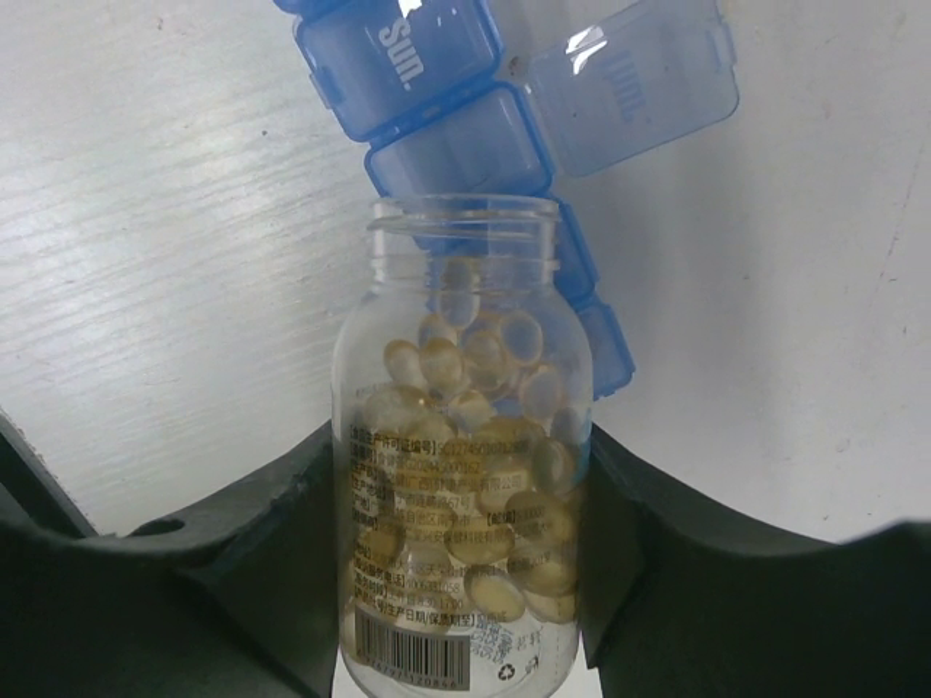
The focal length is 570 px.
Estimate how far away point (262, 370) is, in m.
0.17
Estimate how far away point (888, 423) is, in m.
0.19
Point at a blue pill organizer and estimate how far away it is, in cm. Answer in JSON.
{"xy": [428, 80], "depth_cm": 12.1}
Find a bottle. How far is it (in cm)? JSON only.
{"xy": [463, 356], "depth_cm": 9.5}
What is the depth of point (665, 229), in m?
0.16
